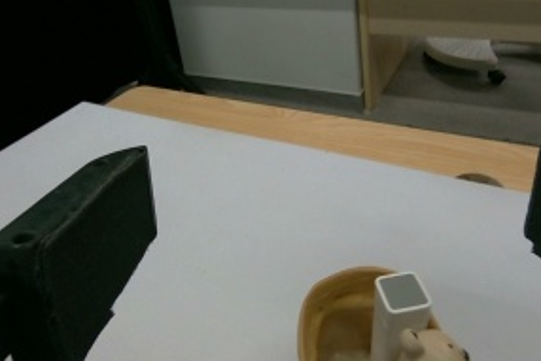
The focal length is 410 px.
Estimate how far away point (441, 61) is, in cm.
177.5
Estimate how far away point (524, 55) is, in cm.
185.4
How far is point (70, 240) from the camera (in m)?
0.064
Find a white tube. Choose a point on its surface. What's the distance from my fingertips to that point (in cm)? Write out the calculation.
Where the fingertips would meet: at (336, 157), depth ≈ 11.2 cm
White tube: at (403, 305), depth ≈ 17.8 cm
Forward = object depth − fingertip depth = 17.8 − 11.2 = 6.6 cm
Right of the fingertips ≈ 3.5 cm
Down from the fingertips ≈ 6.8 cm
Distance = √(forward² + right² + down²) = √(6.6² + 3.5² + 6.8²) = 10.1 cm
